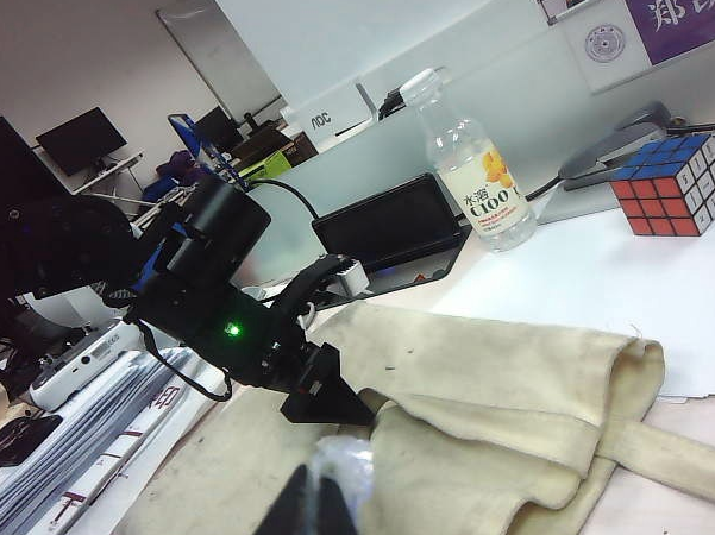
1. Give the depth of the surface at 559,240 relative to the camera. [mm] Roughly is fine. Return JSON.
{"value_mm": 531}
2. Work out how far the surface at 445,68 is from the surface at 436,237. [mm] Roughly is fine. Return JSON.
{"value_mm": 251}
3. Estimate the camera's range to the surface at 436,237. [mm] Roughly is fine. Return JSON.
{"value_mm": 708}
4. How far is the surface at 263,171 located from the surface at 559,240? [mm] Roughly is fine. Return JSON.
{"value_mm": 734}
5. From this vantage point, how far off is the surface at 445,68? [mm] Roughly is fine. Return JSON.
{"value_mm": 766}
6. Is the surface at 175,161 nearer to the camera than the surface at 68,415, or the other way round? Return JSON.
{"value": "surface at 68,415"}
7. Between the surface at 213,153 and the surface at 68,415, how far is it? [mm] Roughly is fine. Return JSON.
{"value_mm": 567}
